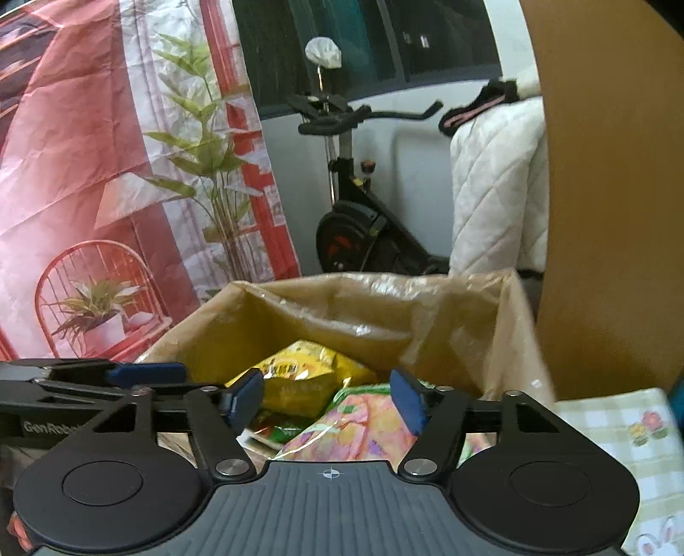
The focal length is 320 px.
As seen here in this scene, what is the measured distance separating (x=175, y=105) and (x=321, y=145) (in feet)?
2.800

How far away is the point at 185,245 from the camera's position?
89.9 centimetres

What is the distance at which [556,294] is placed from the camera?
0.436 m

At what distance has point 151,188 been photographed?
0.776m

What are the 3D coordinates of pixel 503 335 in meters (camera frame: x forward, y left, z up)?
(0.242, -0.143, -0.031)

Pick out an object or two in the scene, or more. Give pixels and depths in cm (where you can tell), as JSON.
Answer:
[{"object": "yellow bag", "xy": [308, 377], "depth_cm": 27.2}, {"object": "printed red backdrop", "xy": [106, 171], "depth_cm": 66.5}, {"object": "pale checked tablecloth", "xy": [619, 436]}, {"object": "pink patterned bag", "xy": [354, 427]}]

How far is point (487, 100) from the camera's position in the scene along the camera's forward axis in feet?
2.040

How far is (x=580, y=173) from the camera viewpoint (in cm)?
31.9

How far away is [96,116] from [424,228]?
4.212 ft

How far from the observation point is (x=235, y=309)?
0.346 meters

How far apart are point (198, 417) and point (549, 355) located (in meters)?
0.603

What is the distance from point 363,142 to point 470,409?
57.34 inches

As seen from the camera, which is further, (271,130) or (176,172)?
(271,130)

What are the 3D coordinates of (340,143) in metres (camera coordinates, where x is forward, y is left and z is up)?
(1.075, -0.019, 0.567)

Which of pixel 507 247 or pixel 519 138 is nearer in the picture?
pixel 519 138

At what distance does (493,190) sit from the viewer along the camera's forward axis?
1.821ft

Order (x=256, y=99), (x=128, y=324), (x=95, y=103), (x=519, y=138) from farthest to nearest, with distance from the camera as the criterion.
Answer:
(x=256, y=99)
(x=128, y=324)
(x=95, y=103)
(x=519, y=138)

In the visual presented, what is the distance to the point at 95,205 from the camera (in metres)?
0.673
